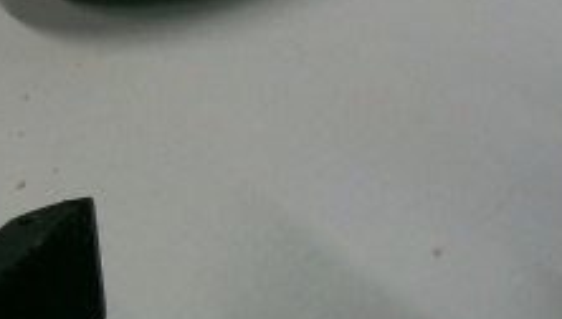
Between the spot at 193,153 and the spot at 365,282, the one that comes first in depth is the spot at 365,282.
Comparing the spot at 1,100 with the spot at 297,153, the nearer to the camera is the spot at 297,153.
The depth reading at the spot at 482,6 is 168 millimetres.
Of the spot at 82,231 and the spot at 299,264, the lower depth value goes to the spot at 82,231.
